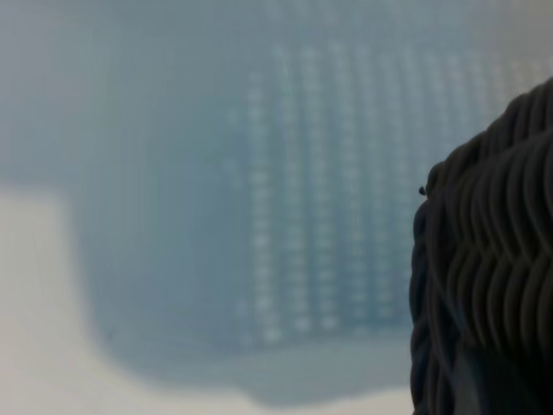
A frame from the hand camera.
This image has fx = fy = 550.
Is pixel x=271, y=407 nearer to the camera than pixel x=5, y=296, or the other way round?
1. pixel x=5, y=296
2. pixel x=271, y=407
Answer:
1
Less than 9 centimetres from the camera: is that where pixel x=45, y=38 is?
1. No
2. Yes
Answer:
1
Distance, pixel x=271, y=407 to pixel x=5, y=296?
1. 11.2 centimetres
2. 7.3 centimetres
3. 4.8 centimetres
Answer:
1
Is the gap between the camera and pixel x=36, y=324 smaller than 10 centimetres?
1. No
2. Yes
Answer:
1
